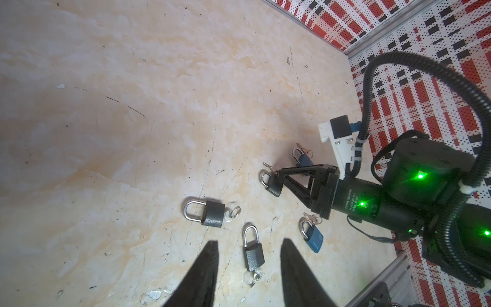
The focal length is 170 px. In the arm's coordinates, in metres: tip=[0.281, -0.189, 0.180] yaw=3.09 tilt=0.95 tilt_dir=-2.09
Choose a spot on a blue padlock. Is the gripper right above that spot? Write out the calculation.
Blue padlock: pixel (314, 238)
Where the gripper would land: (178, 232)
Gap right in the picture ~ 0.261 m
Gap up in the picture ~ -0.021 m
Picture right, in the arm's axes = (cos(yaw), sin(yaw)) = (cos(3.09), sin(3.09)) = (-0.999, 0.052)
Picture up, in the arm's axes = (-sin(yaw), cos(yaw)) = (-0.052, -0.999)
Move = gap right * picture right + gap up * picture up = 0.261 * (-0.999, 0.052) + (-0.021) * (-0.052, -0.999) = (-0.260, 0.035) m
New position = tip + move = (0.281, -0.189) + (-0.260, 0.035) = (0.021, -0.154) m
Length of the move = sqrt((-0.260)**2 + 0.035**2) = 0.262 m
Lined up (within 0.02 m)? 0.262 >= 0.02, so no
